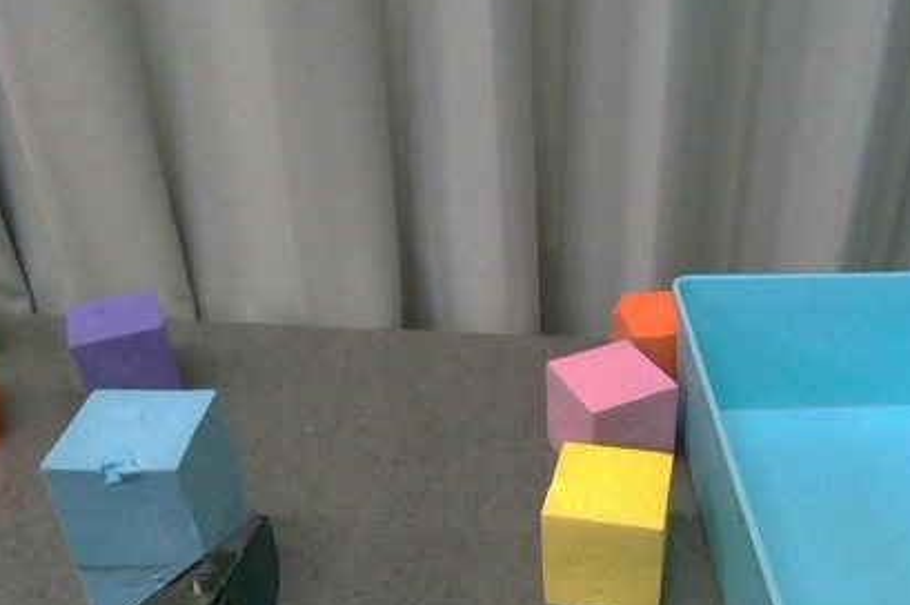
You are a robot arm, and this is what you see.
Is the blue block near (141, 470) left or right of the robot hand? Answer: Left
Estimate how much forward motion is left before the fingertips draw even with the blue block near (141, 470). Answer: About 22.3 cm
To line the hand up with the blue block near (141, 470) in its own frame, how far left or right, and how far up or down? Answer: Left by 18.4 cm, down by 16.7 cm
